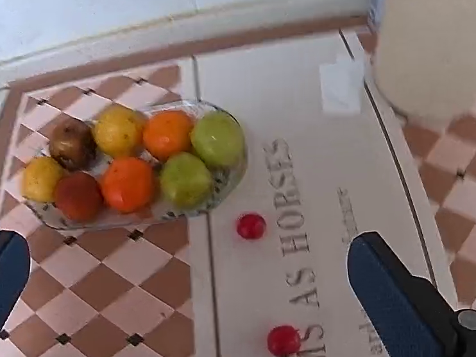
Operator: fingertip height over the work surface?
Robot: about 11 in
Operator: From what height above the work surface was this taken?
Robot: about 16 in
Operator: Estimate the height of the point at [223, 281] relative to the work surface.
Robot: about 0 in
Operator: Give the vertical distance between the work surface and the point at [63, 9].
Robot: about 4 in
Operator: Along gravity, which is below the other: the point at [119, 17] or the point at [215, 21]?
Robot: the point at [215, 21]
